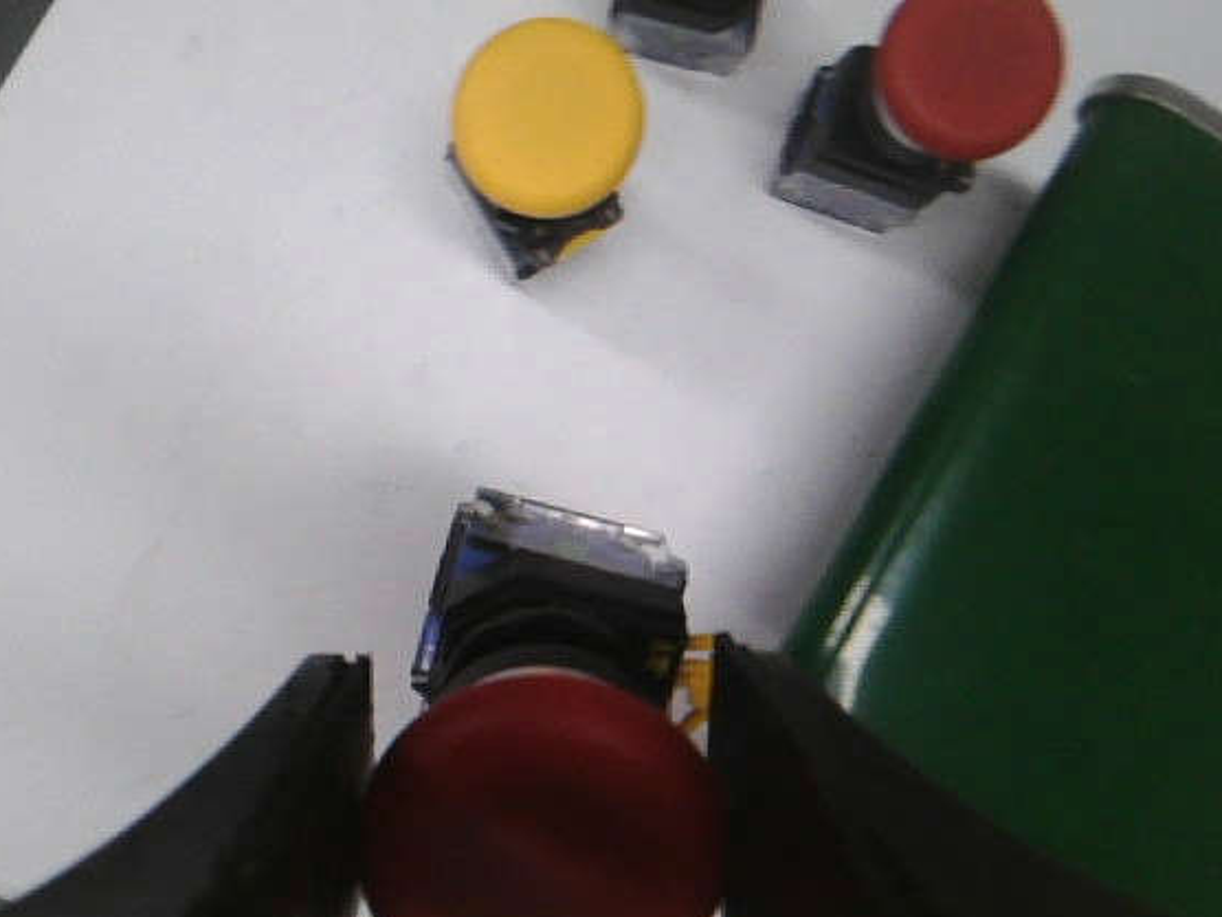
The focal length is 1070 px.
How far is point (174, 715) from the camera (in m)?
0.284
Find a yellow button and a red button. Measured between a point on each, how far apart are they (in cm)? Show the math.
Yellow button: pixel (548, 100), depth ≈ 21.2 cm
Red button: pixel (968, 71), depth ≈ 21.5 cm
Offset across the image ≈ 8.4 cm
Depth offset = 21.5 − 21.2 = 0.3 cm
Straight-line distance = √(offset across the image² + depth offset²) = √(8.4² + 0.3²) = 8.4 cm
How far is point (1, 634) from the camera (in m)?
0.282
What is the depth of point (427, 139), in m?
0.285
